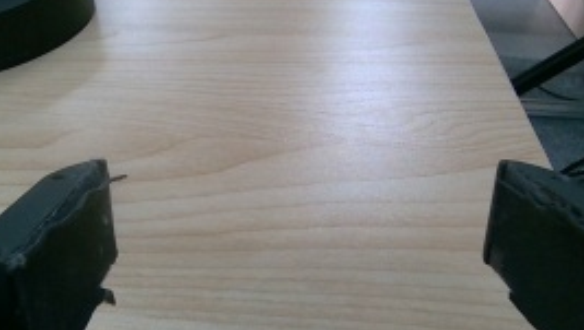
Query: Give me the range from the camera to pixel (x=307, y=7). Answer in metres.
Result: 0.309 m.
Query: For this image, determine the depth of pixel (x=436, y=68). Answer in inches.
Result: 9.8 in.
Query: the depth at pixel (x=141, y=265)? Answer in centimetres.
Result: 15.4 cm.
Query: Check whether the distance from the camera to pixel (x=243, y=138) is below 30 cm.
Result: Yes.
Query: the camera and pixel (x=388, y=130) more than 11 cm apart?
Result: Yes.
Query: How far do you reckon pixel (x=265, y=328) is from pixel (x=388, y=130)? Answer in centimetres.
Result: 10.8 cm.
